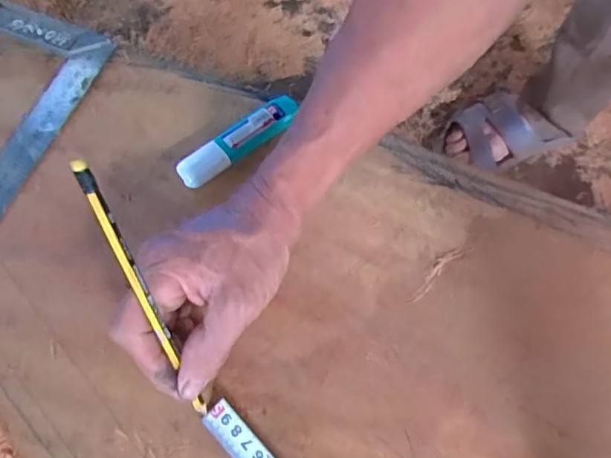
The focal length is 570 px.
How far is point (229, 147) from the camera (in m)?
0.413
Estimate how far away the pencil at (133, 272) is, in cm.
30.9
